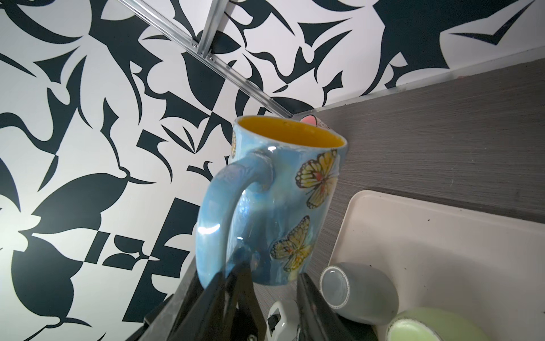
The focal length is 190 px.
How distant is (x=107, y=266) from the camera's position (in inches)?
24.11

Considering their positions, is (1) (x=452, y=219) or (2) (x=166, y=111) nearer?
(1) (x=452, y=219)

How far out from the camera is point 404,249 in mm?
310

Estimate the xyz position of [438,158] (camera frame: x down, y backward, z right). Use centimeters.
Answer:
(-2.2, -31.9, 29.5)

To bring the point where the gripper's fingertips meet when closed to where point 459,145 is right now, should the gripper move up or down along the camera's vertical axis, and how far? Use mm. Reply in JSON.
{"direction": "up", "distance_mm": 89}

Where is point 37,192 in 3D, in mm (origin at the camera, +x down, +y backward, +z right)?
(52, -520, -614)

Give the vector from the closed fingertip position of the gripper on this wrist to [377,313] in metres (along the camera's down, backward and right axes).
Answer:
(0.139, -0.179, 0.166)

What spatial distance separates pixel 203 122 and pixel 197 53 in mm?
213

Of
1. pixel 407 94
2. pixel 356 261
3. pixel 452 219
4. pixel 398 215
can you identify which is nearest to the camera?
pixel 452 219

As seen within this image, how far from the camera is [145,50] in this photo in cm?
59.8

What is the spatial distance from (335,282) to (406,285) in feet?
0.375

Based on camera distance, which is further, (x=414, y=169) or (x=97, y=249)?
(x=97, y=249)

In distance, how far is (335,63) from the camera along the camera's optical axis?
481mm

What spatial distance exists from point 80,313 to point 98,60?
0.719 m

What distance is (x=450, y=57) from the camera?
35.0 cm

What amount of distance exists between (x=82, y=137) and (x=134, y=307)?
549mm

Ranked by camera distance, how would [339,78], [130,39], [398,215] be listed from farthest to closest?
[130,39]
[339,78]
[398,215]

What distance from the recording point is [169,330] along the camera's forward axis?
0.066 meters

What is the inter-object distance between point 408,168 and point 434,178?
4.4 cm

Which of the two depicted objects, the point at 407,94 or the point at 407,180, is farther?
the point at 407,94

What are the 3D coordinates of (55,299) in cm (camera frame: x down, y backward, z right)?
(35.0, -56.1, -61.0)

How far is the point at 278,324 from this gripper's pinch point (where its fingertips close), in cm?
40.0

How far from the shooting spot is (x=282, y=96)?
74.2 cm

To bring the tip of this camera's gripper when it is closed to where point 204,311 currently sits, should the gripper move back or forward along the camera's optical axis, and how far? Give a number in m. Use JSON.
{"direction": "back", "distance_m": 0.025}

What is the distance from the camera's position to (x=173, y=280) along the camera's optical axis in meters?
0.711

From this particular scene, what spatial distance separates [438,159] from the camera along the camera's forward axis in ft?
1.044

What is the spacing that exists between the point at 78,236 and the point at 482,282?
88.9cm
